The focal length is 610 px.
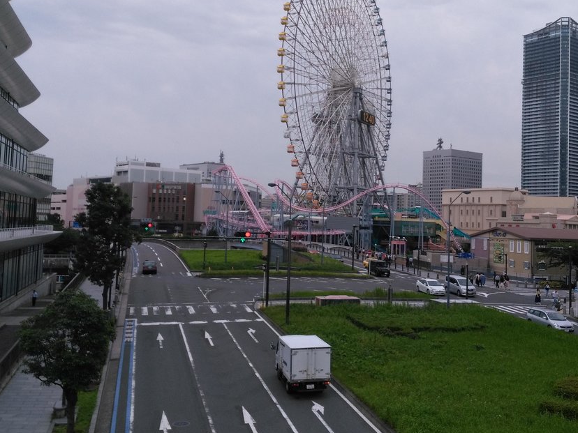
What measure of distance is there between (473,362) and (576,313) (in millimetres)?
27488

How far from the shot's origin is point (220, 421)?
20950 millimetres

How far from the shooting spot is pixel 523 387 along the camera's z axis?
2354cm

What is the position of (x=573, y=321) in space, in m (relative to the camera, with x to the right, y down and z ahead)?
(21.50, 7.97, 45.55)

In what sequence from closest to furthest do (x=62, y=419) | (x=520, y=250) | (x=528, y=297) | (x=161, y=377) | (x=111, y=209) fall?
(x=62, y=419)
(x=161, y=377)
(x=111, y=209)
(x=528, y=297)
(x=520, y=250)

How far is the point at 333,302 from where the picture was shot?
43.5 metres

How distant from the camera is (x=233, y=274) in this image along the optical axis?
66.7 m

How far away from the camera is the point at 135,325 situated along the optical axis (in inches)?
1505

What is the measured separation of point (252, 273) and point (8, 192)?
27.2m

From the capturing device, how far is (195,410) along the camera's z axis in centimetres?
2223

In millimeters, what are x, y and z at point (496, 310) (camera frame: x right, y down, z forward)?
(14933, 6769, 43640)

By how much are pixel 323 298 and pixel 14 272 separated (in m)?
24.3

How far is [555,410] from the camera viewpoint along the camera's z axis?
2049cm

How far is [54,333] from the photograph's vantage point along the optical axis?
17480 millimetres

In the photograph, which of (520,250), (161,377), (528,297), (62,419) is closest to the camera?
(62,419)

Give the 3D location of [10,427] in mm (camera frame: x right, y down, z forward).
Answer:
(-8652, 6559, 20191)

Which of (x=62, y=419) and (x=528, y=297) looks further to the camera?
(x=528, y=297)

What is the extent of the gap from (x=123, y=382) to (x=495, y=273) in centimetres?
6049

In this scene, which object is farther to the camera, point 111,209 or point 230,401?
point 111,209

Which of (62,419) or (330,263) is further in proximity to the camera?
(330,263)

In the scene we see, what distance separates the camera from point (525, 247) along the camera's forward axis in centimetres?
7765

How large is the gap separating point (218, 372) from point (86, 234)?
16.7 m

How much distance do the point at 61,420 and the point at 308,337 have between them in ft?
31.2
